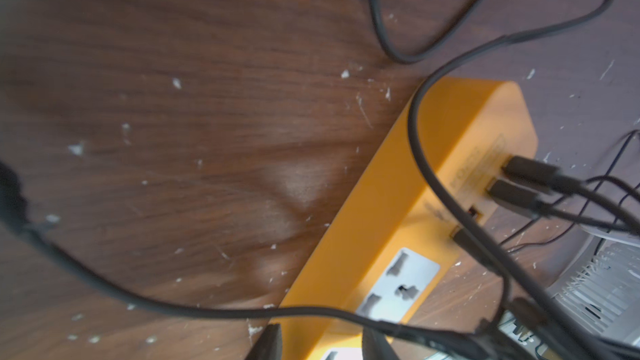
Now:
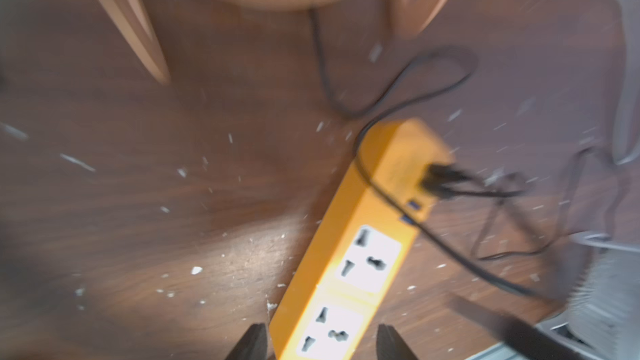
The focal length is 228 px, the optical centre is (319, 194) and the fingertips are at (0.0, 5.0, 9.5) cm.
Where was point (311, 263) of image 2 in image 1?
[315, 287]
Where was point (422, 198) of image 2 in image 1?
[482, 206]
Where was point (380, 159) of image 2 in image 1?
[451, 147]
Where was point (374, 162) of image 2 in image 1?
[441, 153]
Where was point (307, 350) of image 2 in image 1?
out of view
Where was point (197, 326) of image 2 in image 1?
out of view
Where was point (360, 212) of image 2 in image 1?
[403, 230]
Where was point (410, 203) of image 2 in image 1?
[468, 215]
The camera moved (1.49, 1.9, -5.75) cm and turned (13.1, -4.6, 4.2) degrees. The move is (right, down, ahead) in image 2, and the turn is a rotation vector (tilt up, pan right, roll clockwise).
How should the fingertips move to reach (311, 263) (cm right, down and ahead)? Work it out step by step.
Match in image 1: (315, 287)
Lens distortion: small
Without the rotation = (315, 287) rotated by (-13.1, 4.6, -4.2) degrees = (344, 355)
Parallax in y = 355 − 263 = 92 px
Pixels from centre = 355 − 194 = 161 px
Depth = (focal length × move down − pixels from centre × move ahead) ÷ parallax = (228 × 1.9 − 161 × (-5.75)) ÷ 92 = (433.2 − (-925.75)) ÷ 92 = 1358.95 ÷ 92 = 14.8 cm
Right of the camera ≈ -0.5 cm
Down from the camera ≈ 4.2 cm
Offset = (right, down, depth) − fingertips = (-0.5, 4.2, 14.8) − (0.0, 5.0, 9.5) = (-0.5, -0.8, 5.3) cm
Between the fingers? no
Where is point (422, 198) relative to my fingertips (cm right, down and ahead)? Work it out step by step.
Match in image 1: (482, 206)
Lens distortion: small
Without the rotation = (482, 206) rotated by (-13.1, 4.6, -4.2) degrees = (520, 248)
Parallax in x = 520 − 422 = 98 px
Pixels from centre = 520 − 319 = 201 px
Depth = (focal length × move right − pixels from centre × move ahead) ÷ parallax = (228 × 1.49 − 201 × (-5.75)) ÷ 98 = (339.72 − (-1155.75)) ÷ 98 = 1495.47 ÷ 98 = 15.3 cm
Right of the camera = (x − centre x) × depth ÷ focal length = (422 − 319) × 15.3 ÷ 228 = 6.9 cm
Down from the camera = (y − centre y) × depth ÷ focal length = (198 − 194) × 15.3 ÷ 228 = 0.3 cm
Offset = (right, down, depth) − fingertips = (6.9, 0.3, 15.3) − (0.0, 5.0, 9.5) = (6.9, -4.7, 5.8) cm
Between the fingers? no
